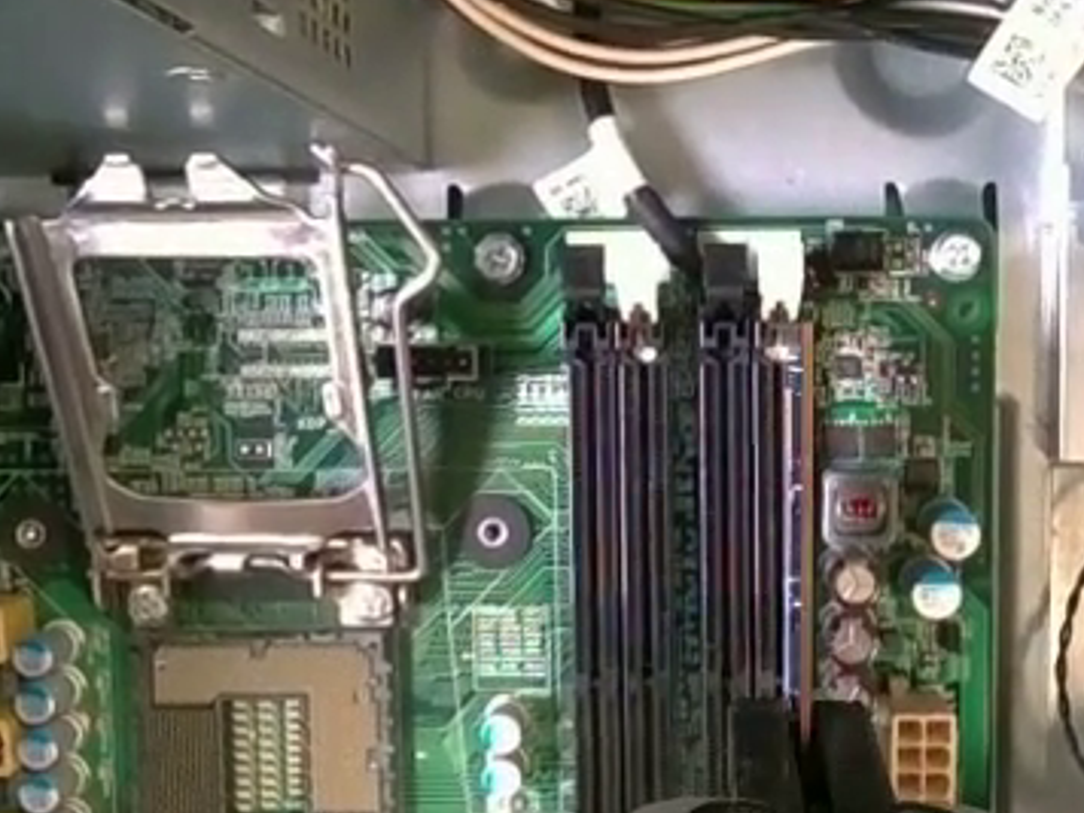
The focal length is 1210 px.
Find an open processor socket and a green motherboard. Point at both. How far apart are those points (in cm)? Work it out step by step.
Open processor socket: pixel (266, 753), depth ≈ 19.3 cm
Green motherboard: pixel (503, 577), depth ≈ 19.2 cm
Difference in the image plane ≈ 4.8 cm
Depth difference = 19.3 − 19.2 = 0.1 cm
Distance = √(difference in the image plane² + depth difference²) = √(4.8² + 0.1²) = 4.8 cm
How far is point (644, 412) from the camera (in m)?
0.184
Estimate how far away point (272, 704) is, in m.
0.192
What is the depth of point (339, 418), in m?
0.176
